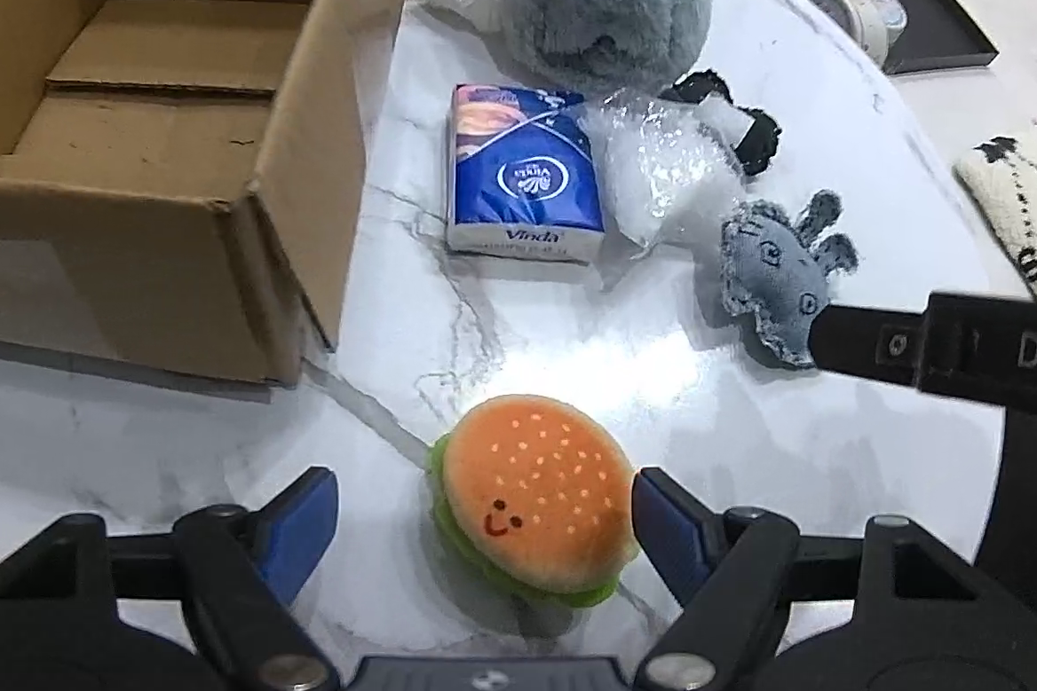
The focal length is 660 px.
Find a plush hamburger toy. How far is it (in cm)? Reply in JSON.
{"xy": [532, 483], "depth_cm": 16.5}
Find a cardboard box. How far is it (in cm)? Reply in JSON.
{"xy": [98, 139], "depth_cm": 22.8}
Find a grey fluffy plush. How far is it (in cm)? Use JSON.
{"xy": [606, 3], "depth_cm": 22.4}
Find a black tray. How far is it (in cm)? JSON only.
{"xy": [941, 35], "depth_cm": 84.1}
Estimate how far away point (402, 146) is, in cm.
25.3
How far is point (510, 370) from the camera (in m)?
0.215
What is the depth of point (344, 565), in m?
0.178
